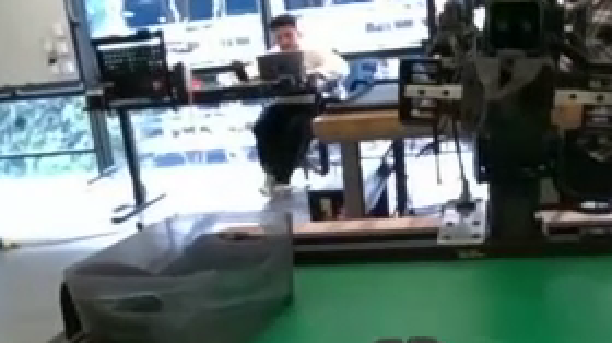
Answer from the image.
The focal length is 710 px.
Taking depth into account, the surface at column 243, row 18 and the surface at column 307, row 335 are 4001 millimetres apart.
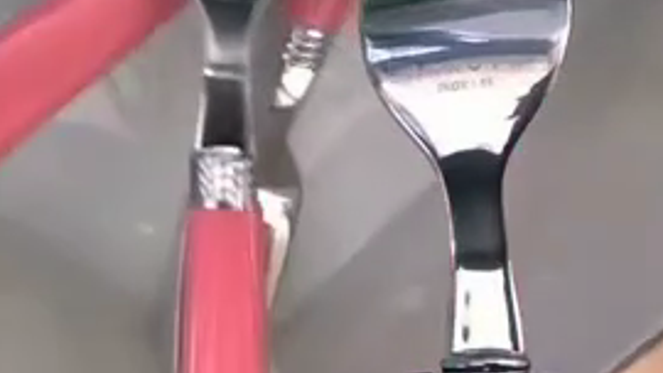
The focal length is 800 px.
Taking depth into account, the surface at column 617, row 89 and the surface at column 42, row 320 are 158 millimetres apart.
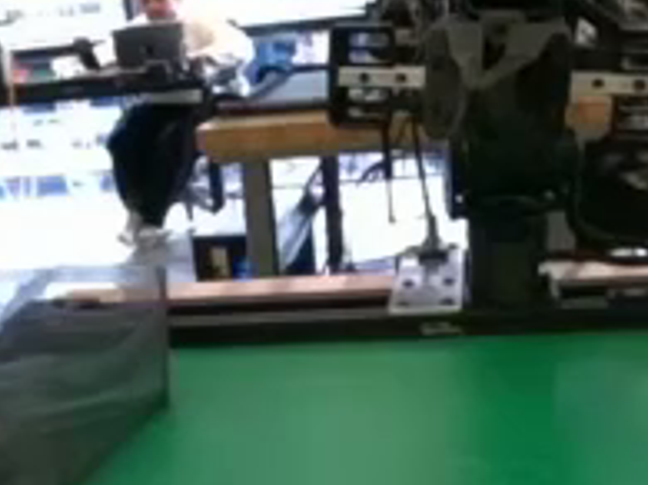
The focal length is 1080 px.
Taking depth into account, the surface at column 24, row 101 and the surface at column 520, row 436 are 3815 millimetres apart.
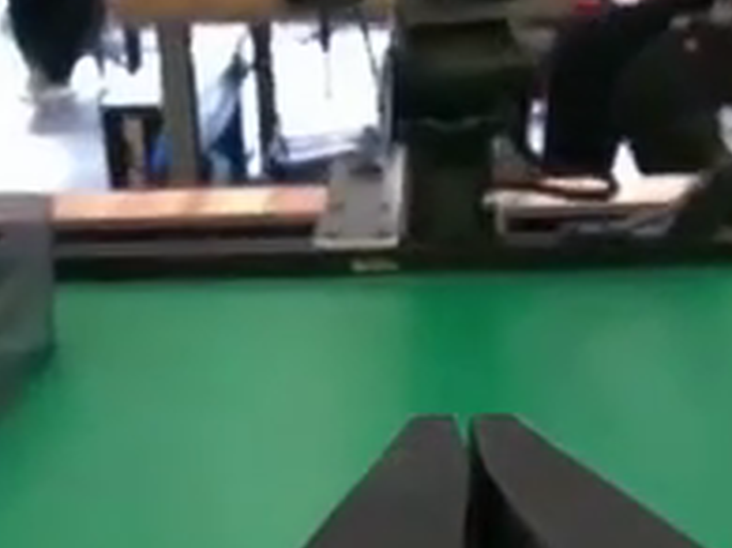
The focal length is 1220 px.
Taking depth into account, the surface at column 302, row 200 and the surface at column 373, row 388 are 258 millimetres apart.
